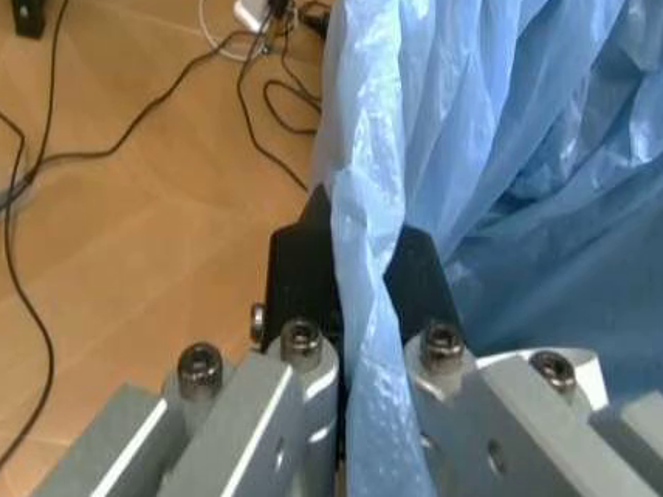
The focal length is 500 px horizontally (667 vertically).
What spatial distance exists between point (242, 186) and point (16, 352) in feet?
1.592

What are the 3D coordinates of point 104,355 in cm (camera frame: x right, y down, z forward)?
(-39.0, 13.8, 84.8)

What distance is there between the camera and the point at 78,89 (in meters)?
1.041

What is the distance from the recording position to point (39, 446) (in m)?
0.762

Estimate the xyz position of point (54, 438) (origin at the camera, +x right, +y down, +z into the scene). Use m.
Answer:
(-0.433, 0.224, 0.771)

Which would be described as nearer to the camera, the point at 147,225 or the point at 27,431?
the point at 27,431

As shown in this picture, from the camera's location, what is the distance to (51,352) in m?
0.821

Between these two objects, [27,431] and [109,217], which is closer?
[27,431]

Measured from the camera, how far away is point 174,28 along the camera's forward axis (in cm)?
119.7

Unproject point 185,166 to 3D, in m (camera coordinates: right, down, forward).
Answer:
(-0.312, -0.131, 1.052)

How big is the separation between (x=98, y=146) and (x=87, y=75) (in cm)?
15.4

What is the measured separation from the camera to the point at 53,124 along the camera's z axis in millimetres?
988

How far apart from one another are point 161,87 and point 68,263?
0.386 meters

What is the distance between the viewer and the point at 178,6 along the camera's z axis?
123.1 centimetres

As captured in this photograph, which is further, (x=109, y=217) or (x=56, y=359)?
(x=109, y=217)

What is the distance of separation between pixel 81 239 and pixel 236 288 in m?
0.298

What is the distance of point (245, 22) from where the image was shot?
1273 mm

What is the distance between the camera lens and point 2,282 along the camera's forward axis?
0.837m

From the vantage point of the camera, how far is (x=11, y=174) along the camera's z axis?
3.015ft

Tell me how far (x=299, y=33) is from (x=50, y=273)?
2.554 feet

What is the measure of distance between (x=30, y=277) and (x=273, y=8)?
70.4 cm
